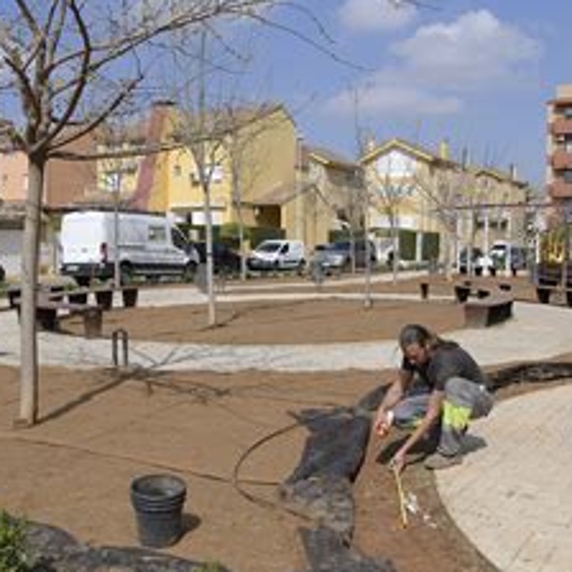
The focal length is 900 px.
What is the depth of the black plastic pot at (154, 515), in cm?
463.3
